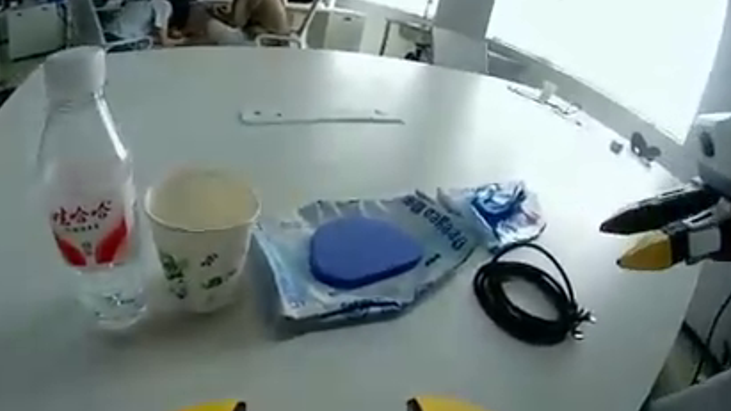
true distance the blue tissue pack at [504, 207] to the paper cup at [200, 237]: 35.9 centimetres
deeper of the paper cup and the blue tissue pack: the blue tissue pack
viewer distance to the white table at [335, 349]: 24.6 centimetres
